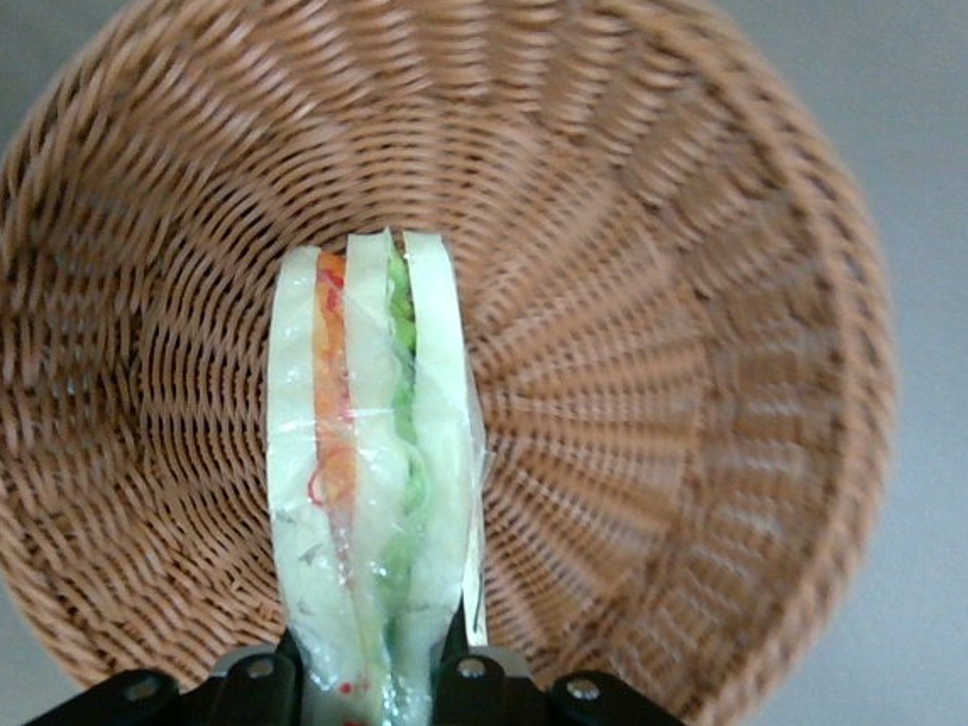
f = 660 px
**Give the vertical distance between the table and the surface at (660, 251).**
approx. 1.7 cm

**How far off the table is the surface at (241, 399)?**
approx. 1.6 cm

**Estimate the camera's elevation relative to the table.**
approx. 25.5 cm

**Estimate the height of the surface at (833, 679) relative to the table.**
approx. 0.0 cm

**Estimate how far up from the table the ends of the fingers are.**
approx. 10.4 cm

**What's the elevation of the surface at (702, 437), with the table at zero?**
approx. 1.7 cm

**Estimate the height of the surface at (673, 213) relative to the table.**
approx. 2.3 cm

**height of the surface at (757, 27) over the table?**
approx. 0.0 cm

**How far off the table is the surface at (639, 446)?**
approx. 1.7 cm

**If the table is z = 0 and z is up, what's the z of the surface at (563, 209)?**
approx. 1.7 cm

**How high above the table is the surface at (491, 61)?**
approx. 3.0 cm

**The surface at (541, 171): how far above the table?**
approx. 1.7 cm

